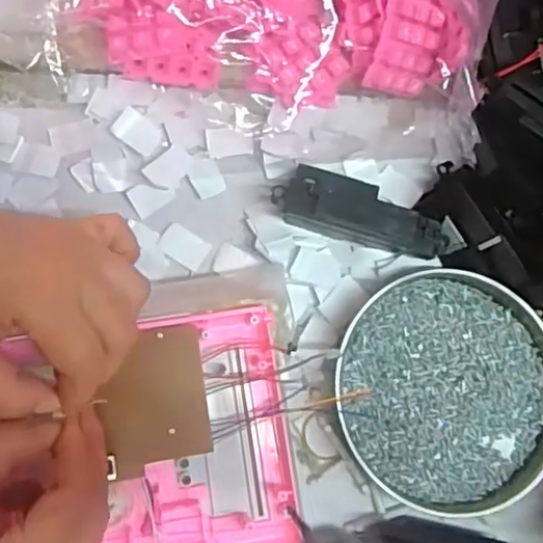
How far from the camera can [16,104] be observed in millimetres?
389

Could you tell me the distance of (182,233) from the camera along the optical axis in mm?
401

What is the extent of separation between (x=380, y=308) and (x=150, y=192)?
0.160 meters

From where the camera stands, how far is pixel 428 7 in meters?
0.398

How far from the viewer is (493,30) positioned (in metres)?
0.410

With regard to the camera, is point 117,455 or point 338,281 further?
point 338,281

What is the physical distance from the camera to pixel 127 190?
1.294 feet

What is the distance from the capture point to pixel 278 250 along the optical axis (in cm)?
40.2

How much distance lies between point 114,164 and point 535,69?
0.889 ft

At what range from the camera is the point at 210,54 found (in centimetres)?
38.7

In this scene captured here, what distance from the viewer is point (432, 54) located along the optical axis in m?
0.404

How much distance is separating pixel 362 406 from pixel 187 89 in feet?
0.734

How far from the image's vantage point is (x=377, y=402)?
15.79 inches

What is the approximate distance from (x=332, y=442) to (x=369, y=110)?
0.698 ft

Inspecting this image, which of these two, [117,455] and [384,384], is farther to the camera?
[384,384]

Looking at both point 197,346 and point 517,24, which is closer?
point 197,346

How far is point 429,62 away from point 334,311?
0.170m

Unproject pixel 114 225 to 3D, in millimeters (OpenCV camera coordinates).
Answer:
(-81, -24, 322)

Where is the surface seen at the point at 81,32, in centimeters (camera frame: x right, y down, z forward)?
(-12.4, -15.7, 39.3)

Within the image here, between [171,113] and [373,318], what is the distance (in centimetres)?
18.1

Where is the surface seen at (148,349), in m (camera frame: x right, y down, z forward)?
(-0.069, 0.042, 0.357)
